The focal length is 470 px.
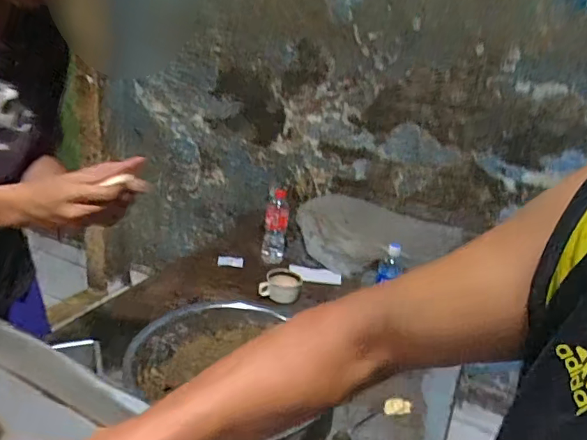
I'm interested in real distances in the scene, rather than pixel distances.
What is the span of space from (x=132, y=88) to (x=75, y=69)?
0.337 m

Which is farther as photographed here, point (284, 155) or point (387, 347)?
point (284, 155)

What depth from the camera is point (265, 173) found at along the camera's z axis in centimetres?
209.1

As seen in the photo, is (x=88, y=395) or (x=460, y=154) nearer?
(x=88, y=395)

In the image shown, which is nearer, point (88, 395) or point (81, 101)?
point (88, 395)

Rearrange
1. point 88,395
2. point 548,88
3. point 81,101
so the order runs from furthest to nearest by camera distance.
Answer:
1. point 81,101
2. point 548,88
3. point 88,395

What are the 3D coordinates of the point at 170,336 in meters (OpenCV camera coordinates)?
(-0.234, 0.222, 0.904)

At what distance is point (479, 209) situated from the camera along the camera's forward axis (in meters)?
1.635

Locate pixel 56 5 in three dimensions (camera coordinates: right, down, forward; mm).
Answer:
(-888, -805, 1776)

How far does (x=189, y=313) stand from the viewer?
0.929 metres

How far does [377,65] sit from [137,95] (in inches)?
52.74

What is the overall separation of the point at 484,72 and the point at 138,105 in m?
1.652

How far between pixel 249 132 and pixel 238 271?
0.865 meters

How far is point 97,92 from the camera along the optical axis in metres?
2.230

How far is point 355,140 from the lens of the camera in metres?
1.842

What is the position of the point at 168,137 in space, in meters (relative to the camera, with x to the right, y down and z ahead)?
(-0.601, -0.397, 2.279)

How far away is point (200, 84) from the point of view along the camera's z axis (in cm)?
210.9

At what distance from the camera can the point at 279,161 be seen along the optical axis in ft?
6.704

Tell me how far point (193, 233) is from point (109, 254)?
0.533 metres

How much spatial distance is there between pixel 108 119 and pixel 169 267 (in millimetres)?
1404

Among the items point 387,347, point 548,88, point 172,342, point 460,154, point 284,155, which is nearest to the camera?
point 387,347

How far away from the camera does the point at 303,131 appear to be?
6.301 ft

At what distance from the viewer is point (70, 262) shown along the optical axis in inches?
105.61
